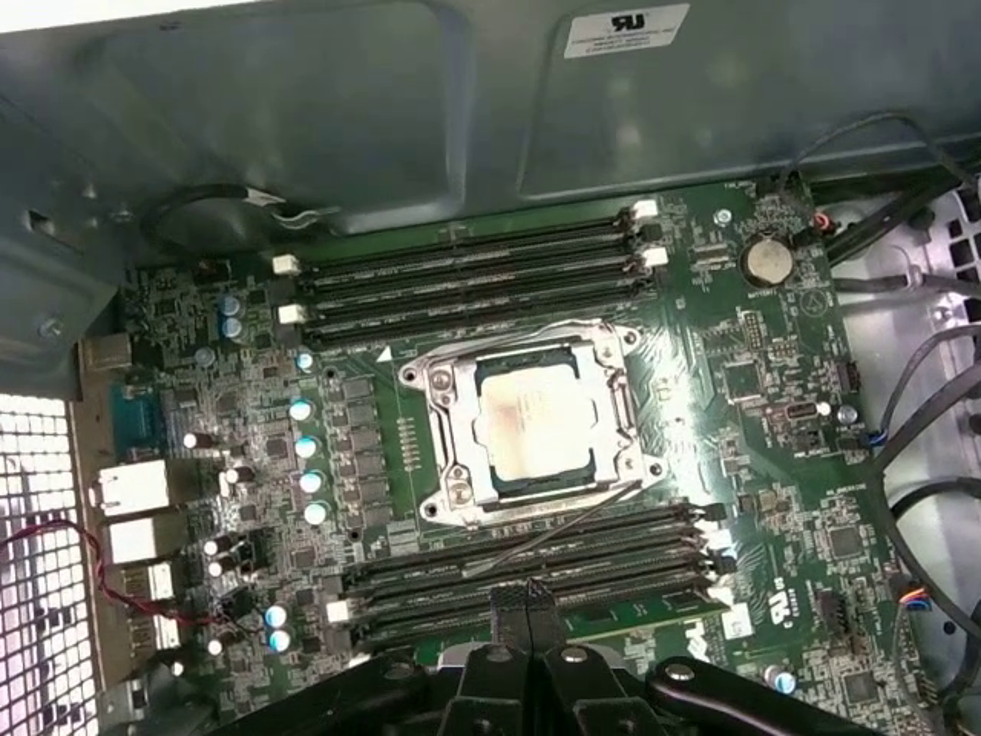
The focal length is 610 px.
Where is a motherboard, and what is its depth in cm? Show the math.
Pixel: (593, 399)
Edge pixels: (114, 554), (866, 451)
Apparent span = sqrt((866 - 114)^2 + (554 - 451)^2) = 759 px
True span: about 29.9 cm
Depth = focal length * true span / apparent span = 610 * 29.9 / 759 = 24.0 cm
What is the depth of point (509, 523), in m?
0.246
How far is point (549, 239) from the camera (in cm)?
25.9
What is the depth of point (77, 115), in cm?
15.2
